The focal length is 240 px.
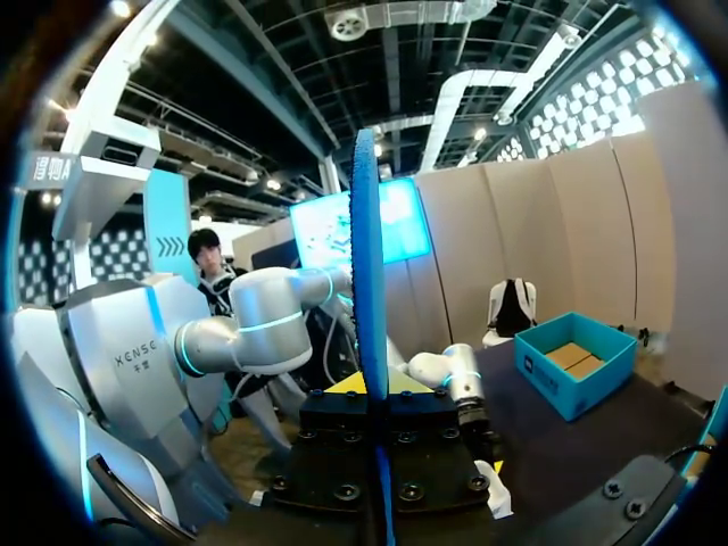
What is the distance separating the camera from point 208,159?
317.8 centimetres

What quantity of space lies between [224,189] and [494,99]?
21.444ft

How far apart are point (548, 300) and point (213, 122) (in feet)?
17.631

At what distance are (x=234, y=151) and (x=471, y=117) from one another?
17.412 ft

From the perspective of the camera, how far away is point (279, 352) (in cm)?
36.5

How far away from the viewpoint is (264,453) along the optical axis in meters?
1.411

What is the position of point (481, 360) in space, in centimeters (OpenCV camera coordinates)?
(42.9, 34.0, 90.9)

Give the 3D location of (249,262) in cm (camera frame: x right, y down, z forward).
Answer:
(-154.3, -20.6, 253.9)

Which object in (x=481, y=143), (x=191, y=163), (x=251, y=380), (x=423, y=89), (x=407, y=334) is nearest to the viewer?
(x=251, y=380)

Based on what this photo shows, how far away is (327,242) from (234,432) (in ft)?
6.820

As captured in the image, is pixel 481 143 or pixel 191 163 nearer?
pixel 191 163

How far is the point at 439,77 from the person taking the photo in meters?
3.005

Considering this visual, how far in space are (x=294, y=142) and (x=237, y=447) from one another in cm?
521.9

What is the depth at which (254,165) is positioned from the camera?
4.277 m

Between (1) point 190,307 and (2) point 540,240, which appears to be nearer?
(1) point 190,307

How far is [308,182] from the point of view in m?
5.704

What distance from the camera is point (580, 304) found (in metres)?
1.860

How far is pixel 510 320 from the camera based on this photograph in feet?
5.604

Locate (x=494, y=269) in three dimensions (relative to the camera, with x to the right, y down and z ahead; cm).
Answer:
(105.4, -9.8, 203.8)

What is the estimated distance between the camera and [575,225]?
1740mm

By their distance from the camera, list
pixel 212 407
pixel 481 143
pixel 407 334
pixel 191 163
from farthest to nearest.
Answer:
pixel 481 143 → pixel 191 163 → pixel 407 334 → pixel 212 407

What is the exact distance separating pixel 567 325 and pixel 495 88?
17.176 ft

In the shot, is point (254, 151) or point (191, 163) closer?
point (191, 163)
